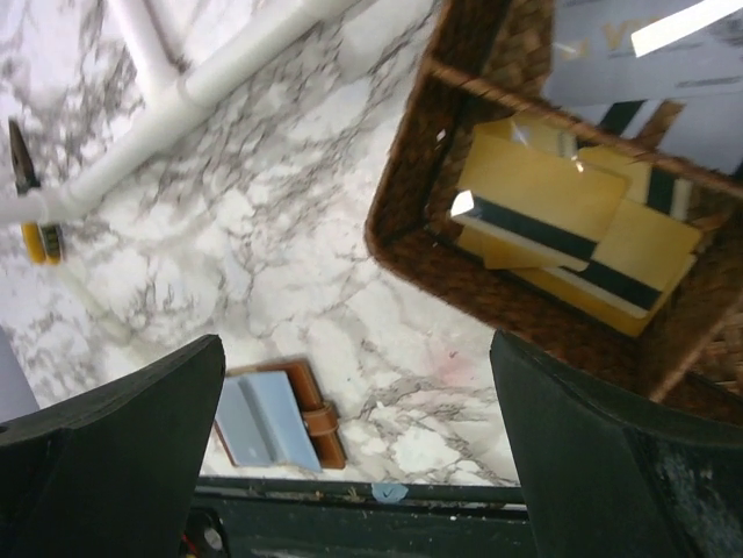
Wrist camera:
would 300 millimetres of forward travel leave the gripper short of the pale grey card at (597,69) no
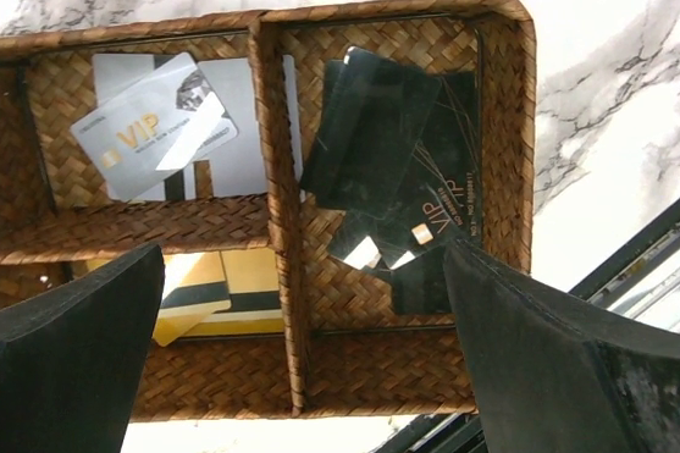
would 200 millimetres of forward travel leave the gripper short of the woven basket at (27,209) no
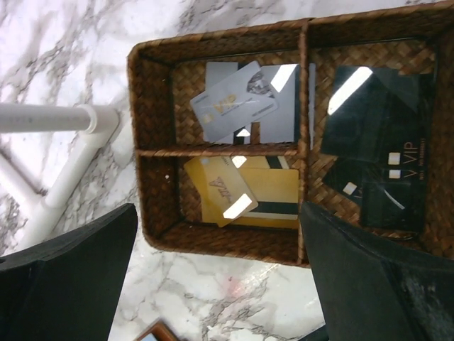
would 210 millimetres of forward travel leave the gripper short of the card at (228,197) no
